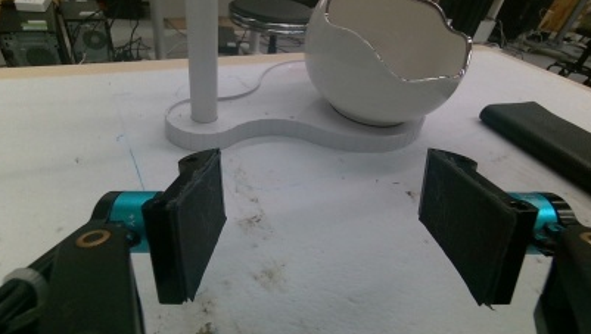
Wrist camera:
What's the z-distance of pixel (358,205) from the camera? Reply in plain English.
Around 22.1 cm.
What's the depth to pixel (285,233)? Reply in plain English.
19.2 cm.
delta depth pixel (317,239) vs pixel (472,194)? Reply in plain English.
Just about 10.9 cm.
